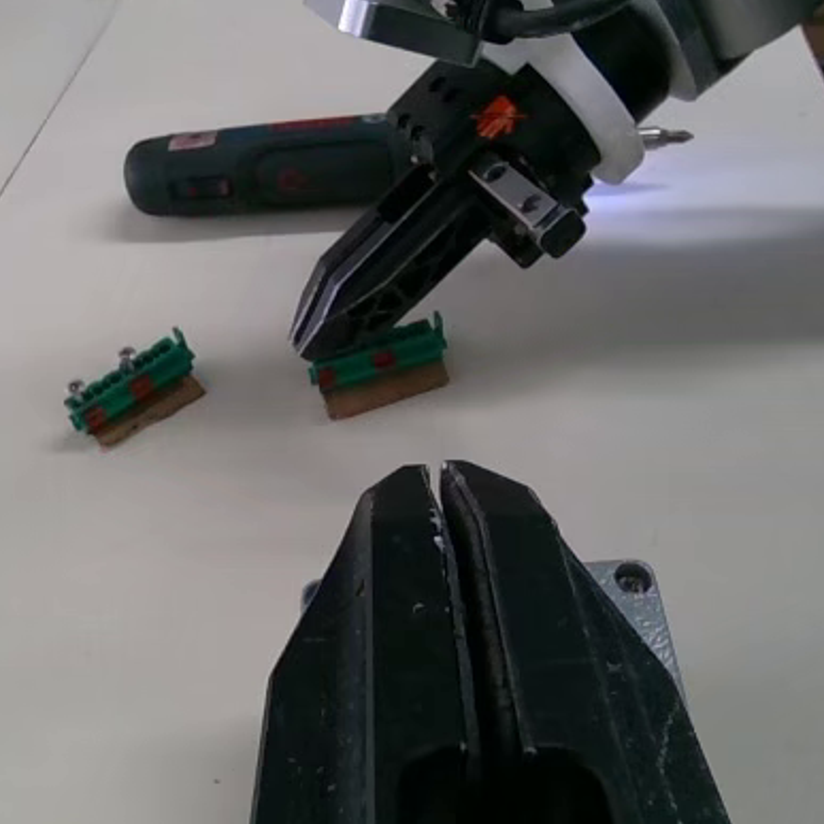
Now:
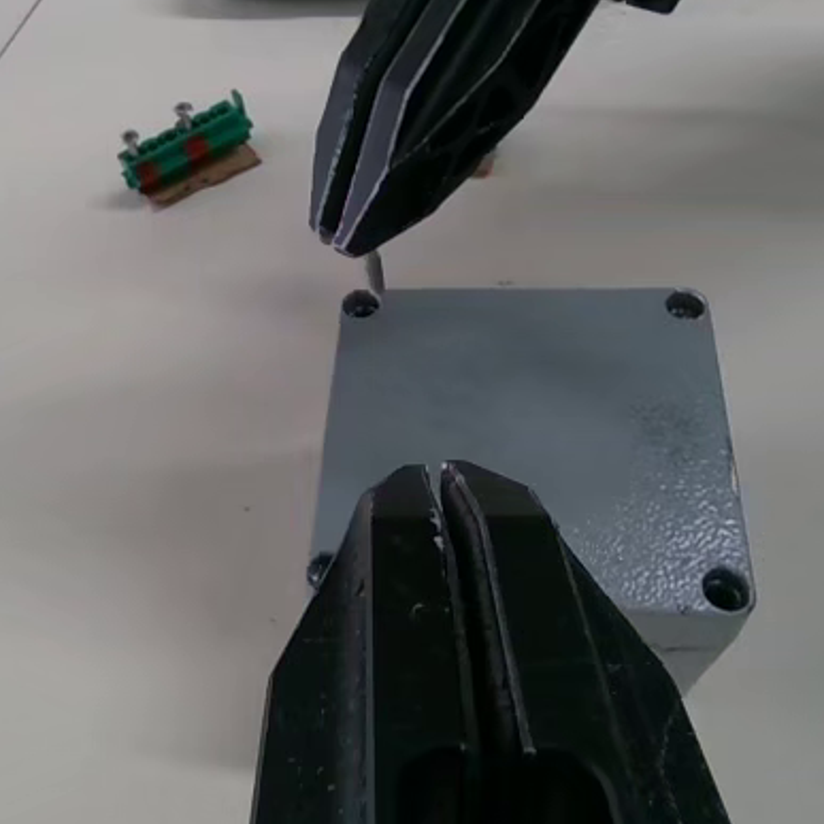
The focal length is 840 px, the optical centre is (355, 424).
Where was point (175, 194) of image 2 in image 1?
[123, 433]
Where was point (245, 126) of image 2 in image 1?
[188, 359]
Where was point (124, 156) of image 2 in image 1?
[70, 402]
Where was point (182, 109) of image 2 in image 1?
[125, 353]
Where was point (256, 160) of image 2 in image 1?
[201, 391]
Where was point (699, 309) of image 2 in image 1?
[647, 581]
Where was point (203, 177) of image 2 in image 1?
[150, 414]
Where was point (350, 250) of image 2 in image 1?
moved
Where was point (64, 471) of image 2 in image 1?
[28, 751]
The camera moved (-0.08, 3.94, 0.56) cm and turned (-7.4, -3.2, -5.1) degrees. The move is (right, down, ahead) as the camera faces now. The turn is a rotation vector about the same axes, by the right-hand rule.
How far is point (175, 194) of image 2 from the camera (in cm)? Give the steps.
Same point in image 1: (123, 433)
Lens distortion: small
Without the rotation = (123, 433) rotated by (7.4, 3.2, 5.1) degrees = (176, 306)
Disparity in y = 306 − 194 = 112 px
Pixels from centre = 306 − 424 = -118 px
Depth = (focal length × move down − pixels from centre × move ahead) / disparity = (840 × 3.94 − (-118) × 0.56) / 112 = (3309.6 − (-66.08)) / 112 = 3375.68 / 112 = 30.1 cm
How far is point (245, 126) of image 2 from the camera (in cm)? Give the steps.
Same point in image 1: (188, 359)
Lens distortion: small
Without the rotation = (188, 359) rotated by (7.4, 3.2, 5.1) degrees = (245, 237)
Disparity in y = 237 − 126 = 111 px
Pixels from centre = 237 − 424 = -187 px
Depth = (focal length × move down − pixels from centre × move ahead) / disparity = (840 × 3.94 − (-187) × 0.56) / 111 = (3309.6 − (-104.72)) / 111 = 3414.32 / 111 = 30.8 cm
